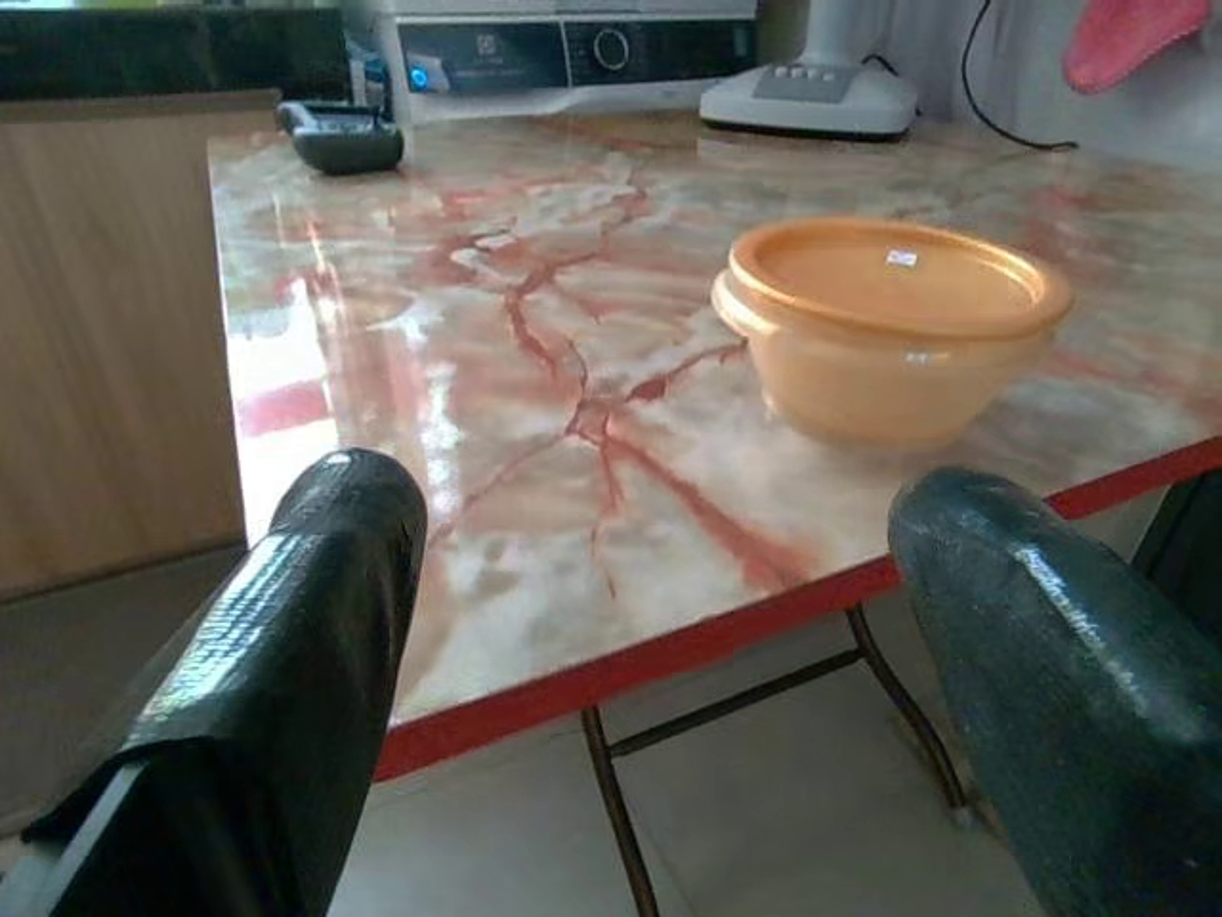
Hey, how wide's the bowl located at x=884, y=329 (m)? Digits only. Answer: 0.110
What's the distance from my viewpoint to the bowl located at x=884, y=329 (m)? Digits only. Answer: 0.241
